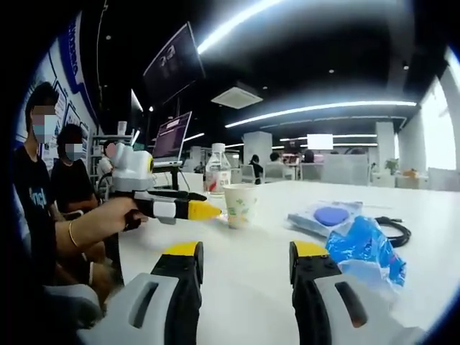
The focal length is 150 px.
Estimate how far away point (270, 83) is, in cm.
292.6
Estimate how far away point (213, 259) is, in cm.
18.3
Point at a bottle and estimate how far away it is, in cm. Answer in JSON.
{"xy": [217, 171], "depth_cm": 33.4}
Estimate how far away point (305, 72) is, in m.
2.302
